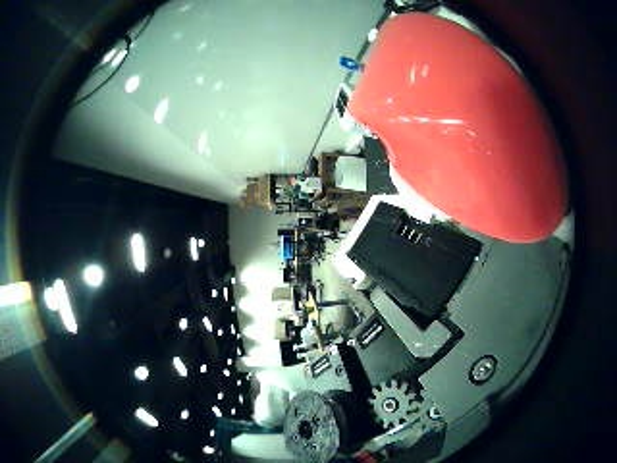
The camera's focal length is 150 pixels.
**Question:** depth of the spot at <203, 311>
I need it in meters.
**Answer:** around 3.782 m

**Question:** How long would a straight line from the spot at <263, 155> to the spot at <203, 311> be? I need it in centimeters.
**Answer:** around 512.2 cm

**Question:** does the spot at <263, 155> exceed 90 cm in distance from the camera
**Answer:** yes

